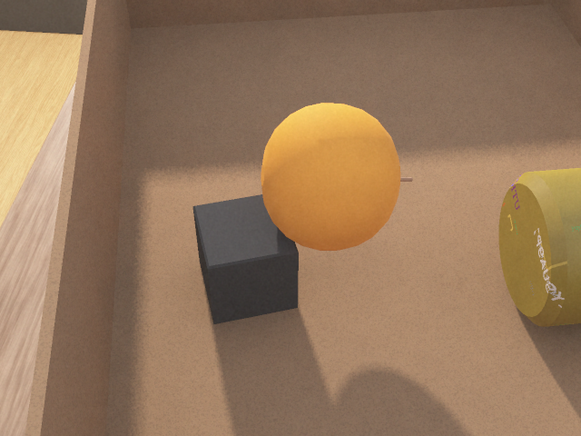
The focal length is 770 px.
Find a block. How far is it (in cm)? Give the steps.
Location: (245, 260)
Opposite edges: (237, 199), (260, 315)
Size in pixels = √((260 - 237)² + (315 - 199)²) = 118 px
Actual size ≈ 7.0 cm
Depth = focal length · actual size / size in pixels = 770 · 7.0 / 118 = 45.7 cm
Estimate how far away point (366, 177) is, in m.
0.39
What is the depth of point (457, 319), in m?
0.46
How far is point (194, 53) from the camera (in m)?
0.66
